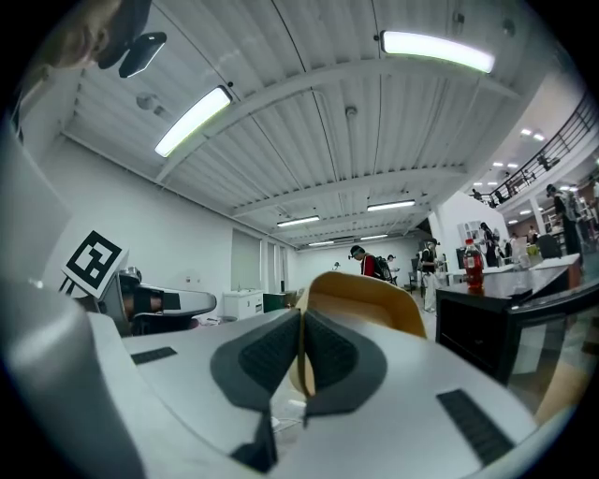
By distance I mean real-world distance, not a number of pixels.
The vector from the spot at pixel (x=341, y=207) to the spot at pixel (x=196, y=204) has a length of 12 feet.
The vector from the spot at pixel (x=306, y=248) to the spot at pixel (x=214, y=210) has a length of 13 feet.
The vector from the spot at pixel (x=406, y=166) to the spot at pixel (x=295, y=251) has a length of 16 feet.
